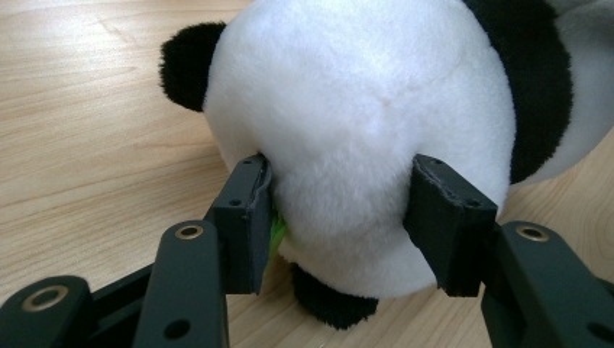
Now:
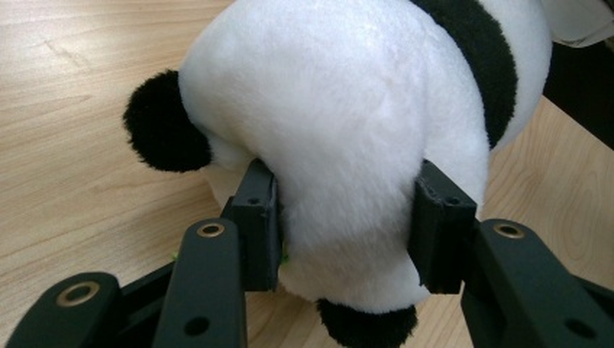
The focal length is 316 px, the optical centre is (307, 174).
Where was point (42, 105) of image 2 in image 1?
[94, 72]
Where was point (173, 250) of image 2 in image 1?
[201, 204]
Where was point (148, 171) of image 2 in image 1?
[183, 135]
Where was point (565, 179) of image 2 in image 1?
[601, 181]
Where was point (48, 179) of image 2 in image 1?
[96, 133]
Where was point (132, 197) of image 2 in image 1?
[167, 156]
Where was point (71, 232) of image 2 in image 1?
[112, 180]
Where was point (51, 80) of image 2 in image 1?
[103, 52]
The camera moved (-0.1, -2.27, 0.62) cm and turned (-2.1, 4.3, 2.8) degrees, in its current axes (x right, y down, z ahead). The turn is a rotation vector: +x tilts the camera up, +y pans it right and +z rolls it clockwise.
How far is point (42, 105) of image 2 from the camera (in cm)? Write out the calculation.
Match in image 1: (94, 72)
Lens distortion: small
Without the rotation = (94, 72) rotated by (2.1, -4.3, -2.8) degrees = (49, 65)
Disparity in y = 65 − 105 = -40 px
Pixels from centre = 65 − 174 = -109 px
Depth = (focal length × move down − pixels from centre × move ahead) / disparity = (316 × (-2.27) − (-109) × 0.62) / (-40) = (-717.32 − (-67.58)) / (-40) = -649.74 / (-40) = 16.2 cm
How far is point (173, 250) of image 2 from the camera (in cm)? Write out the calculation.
Match in image 1: (201, 204)
Lens distortion: small
Without the rotation = (201, 204) rotated by (2.1, -4.3, -2.8) degrees = (176, 199)
Disparity in y = 199 − 250 = -51 px
Pixels from centre = 199 − 174 = 25 px
Depth = (focal length × move down − pixels from centre × move ahead) / disparity = (316 × (-2.27) − 25 × 0.62) / (-51) = (-717.32 − 15.5) / (-51) = -732.82 / (-51) = 14.4 cm
